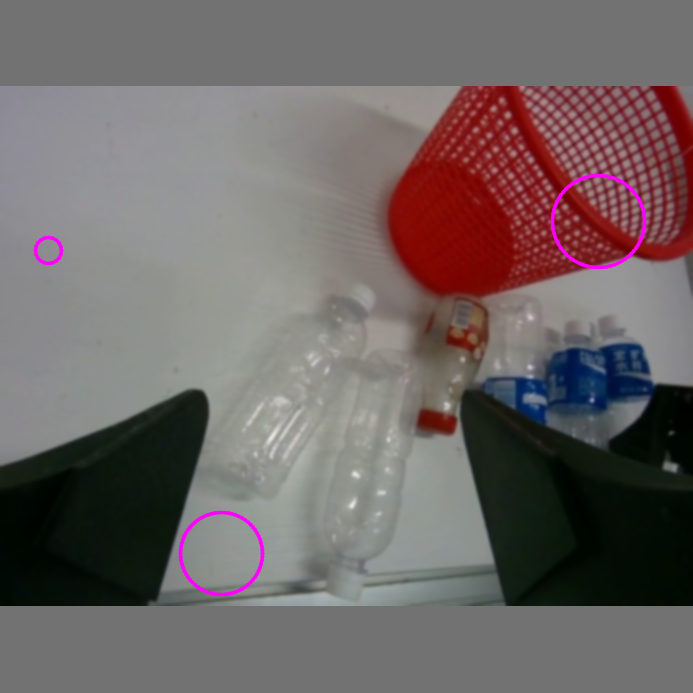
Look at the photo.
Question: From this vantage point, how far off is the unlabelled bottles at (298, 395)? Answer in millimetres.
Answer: 380 mm

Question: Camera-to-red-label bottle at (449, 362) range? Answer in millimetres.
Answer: 426 mm

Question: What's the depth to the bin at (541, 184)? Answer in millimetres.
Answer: 320 mm

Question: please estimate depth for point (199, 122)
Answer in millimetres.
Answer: 421 mm

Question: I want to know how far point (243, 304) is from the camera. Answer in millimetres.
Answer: 390 mm

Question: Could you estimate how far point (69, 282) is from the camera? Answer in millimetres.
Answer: 336 mm

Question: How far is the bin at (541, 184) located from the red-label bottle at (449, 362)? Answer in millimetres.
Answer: 183 mm

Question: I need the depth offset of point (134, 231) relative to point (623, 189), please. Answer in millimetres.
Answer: -89 mm

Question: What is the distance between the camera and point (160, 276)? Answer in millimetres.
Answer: 367 mm

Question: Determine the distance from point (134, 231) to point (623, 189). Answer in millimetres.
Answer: 514 mm

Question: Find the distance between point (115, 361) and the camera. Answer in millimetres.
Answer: 336 mm

